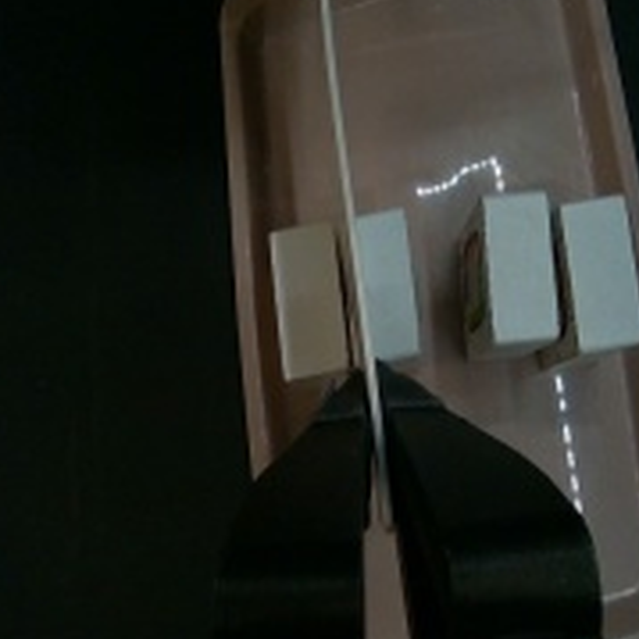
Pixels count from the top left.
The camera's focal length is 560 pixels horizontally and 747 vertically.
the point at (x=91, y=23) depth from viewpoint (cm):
24.8
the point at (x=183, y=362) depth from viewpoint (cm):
21.5
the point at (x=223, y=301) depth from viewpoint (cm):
21.8
